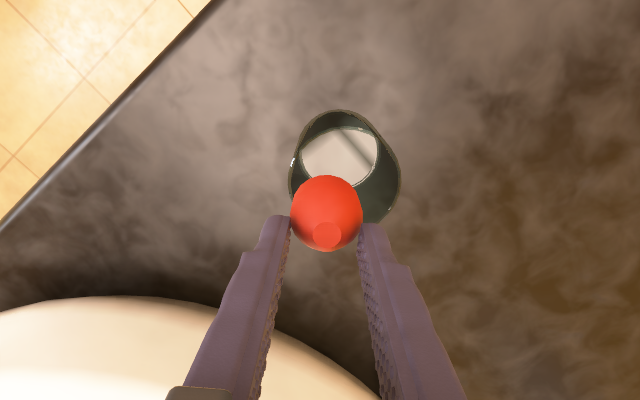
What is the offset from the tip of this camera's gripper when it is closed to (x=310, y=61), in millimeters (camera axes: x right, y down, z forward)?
(-10, -129, 121)

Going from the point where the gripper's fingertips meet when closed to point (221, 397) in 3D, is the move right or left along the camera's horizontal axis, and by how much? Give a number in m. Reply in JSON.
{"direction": "left", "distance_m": 0.021}

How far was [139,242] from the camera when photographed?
1.136ft

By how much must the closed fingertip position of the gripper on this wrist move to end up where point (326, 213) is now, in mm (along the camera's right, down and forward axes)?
(1, -11, -20)

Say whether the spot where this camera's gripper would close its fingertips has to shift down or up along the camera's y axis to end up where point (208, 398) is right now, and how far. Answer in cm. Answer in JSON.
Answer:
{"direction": "down", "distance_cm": 2.1}

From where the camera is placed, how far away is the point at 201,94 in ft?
0.98

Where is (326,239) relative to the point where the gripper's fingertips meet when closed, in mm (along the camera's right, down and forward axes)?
(1, 0, -20)

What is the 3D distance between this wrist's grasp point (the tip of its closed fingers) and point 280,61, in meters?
0.18

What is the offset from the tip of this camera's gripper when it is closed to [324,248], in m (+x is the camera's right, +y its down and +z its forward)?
(0.000, 0.004, -0.017)

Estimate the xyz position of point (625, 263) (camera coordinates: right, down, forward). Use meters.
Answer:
(0.300, 0.062, 0.348)

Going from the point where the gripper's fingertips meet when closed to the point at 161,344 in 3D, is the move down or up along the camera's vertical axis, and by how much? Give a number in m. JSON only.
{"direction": "down", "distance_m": 0.093}

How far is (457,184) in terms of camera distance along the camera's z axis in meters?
0.32

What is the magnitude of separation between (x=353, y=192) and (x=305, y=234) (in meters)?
0.03

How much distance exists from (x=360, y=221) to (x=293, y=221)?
31mm

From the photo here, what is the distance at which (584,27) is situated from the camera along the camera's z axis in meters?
0.28

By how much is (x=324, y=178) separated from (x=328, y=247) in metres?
0.04

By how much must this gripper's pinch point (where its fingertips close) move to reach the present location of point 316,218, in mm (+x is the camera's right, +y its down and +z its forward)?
(-3, -9, -20)

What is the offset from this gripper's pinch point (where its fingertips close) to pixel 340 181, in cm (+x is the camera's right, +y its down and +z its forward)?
(0.8, -2.5, -0.2)

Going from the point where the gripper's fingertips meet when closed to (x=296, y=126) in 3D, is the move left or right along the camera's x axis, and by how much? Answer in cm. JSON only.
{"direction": "left", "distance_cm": 2.2}

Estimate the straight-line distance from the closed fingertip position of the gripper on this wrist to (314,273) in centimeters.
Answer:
19.7
